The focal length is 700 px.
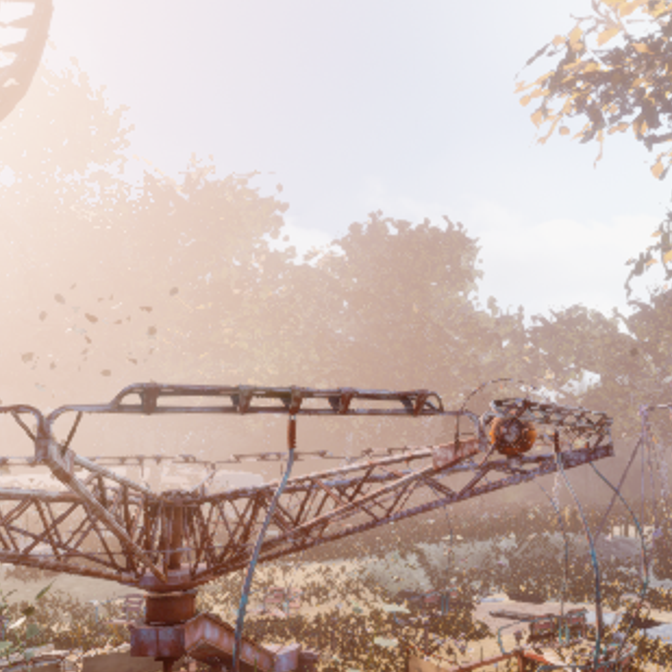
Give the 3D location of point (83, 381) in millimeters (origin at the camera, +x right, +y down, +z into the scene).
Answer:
(-20557, 3644, 60235)

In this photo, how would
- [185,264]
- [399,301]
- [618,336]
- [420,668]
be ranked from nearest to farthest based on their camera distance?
[420,668], [618,336], [399,301], [185,264]

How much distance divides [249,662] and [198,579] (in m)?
3.19

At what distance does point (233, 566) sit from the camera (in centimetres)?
799

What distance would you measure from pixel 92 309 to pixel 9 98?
42772 millimetres

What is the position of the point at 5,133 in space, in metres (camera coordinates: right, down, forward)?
(-29.61, -18.51, 65.77)

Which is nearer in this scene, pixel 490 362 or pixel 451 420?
pixel 451 420

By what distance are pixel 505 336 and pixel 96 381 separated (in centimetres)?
3703

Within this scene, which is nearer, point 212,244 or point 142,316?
point 142,316

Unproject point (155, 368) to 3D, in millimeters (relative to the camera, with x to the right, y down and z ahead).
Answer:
(-14906, 2621, 60701)

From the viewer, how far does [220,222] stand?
7515cm

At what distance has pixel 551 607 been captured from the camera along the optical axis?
66.2 feet

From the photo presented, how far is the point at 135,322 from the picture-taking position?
63.0 meters

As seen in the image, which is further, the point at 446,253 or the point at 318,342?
the point at 318,342

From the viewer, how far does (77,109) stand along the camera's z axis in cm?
6894

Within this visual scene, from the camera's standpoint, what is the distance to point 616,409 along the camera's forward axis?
5818cm

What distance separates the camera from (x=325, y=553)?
83.8 ft

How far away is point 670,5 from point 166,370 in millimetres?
49608

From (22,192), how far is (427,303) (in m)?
42.0

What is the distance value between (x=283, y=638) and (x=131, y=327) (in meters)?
49.9

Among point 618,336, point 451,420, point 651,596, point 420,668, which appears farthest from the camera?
point 618,336

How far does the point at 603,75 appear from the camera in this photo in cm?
3085

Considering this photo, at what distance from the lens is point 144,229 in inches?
2754
